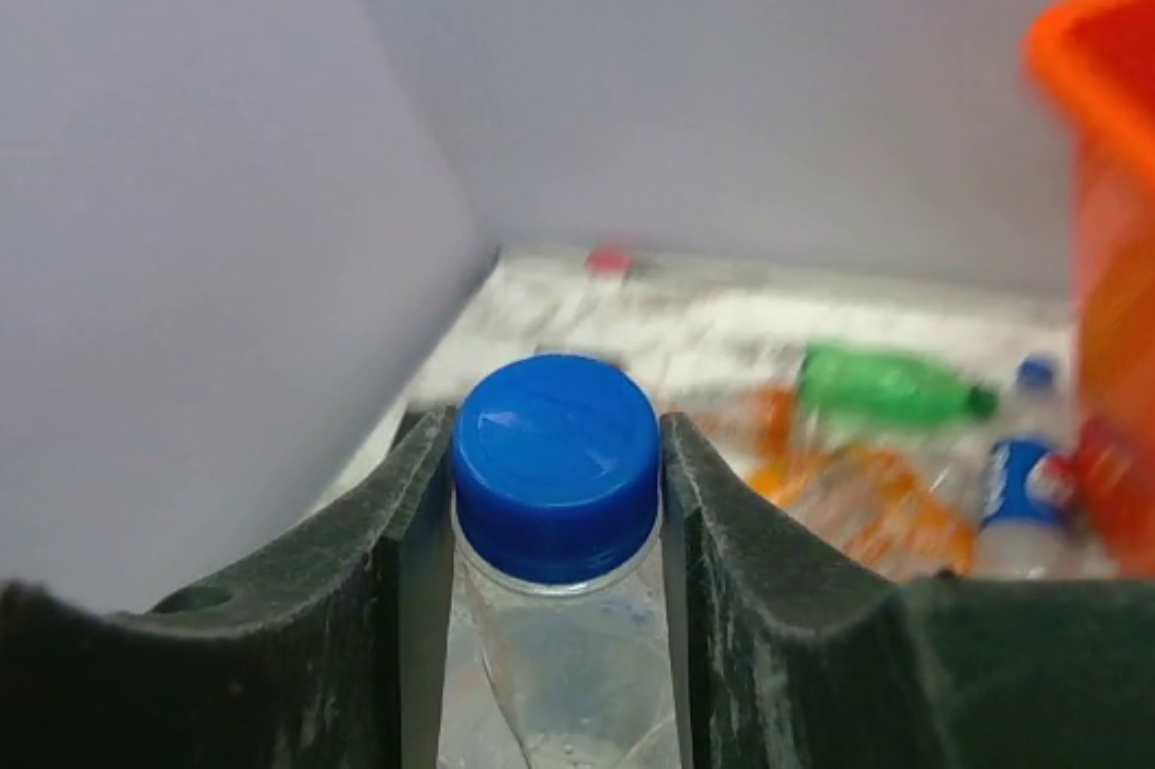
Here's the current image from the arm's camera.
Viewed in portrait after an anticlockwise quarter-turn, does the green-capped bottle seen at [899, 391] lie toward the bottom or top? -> top
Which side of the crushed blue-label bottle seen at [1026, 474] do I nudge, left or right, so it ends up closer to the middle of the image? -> right
